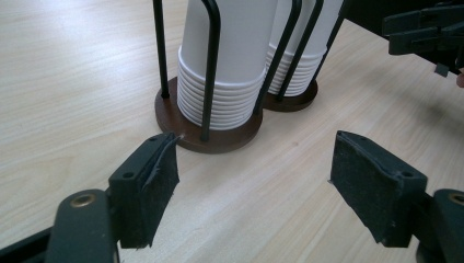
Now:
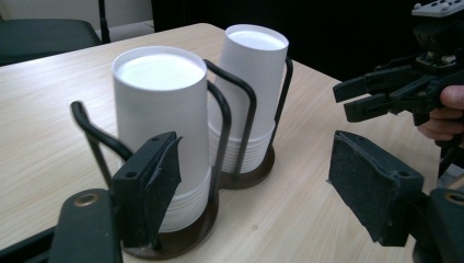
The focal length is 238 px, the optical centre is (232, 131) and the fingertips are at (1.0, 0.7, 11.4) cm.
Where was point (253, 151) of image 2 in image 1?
[303, 71]
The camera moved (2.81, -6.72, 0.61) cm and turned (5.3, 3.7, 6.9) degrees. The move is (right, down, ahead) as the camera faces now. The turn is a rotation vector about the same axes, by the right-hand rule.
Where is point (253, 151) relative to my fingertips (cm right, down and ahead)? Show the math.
Match in image 1: (303, 71)
Lens distortion: small
Corrected for the turn = (303, 71) rotated by (-5.3, -3.7, -6.9) degrees = (279, 88)
Parallax in y = 88 - 151 = -63 px
Pixels from centre = 88 - 131 = -43 px
Depth = (focal length · move down - pixels from centre · move ahead) / parallax = (238 · (-6.72) - (-43) · 0.61) / (-63) = (-1599.36 - (-26.23)) / (-63) = -1573.13 / (-63) = 25.0 cm
Right of the camera = (x - centre x) · depth / focal length = (253 - 232) · 25.0 / 238 = 2.2 cm
Down from the camera = (y - centre y) · depth / focal length = (151 - 131) · 25.0 / 238 = 2.1 cm
From the fingertips = (right, down, depth) - fingertips = (2.2, 2.1, 25.0) - (1.0, 0.7, 11.4) = (1.2, 1.4, 13.6) cm
Between the fingers? no
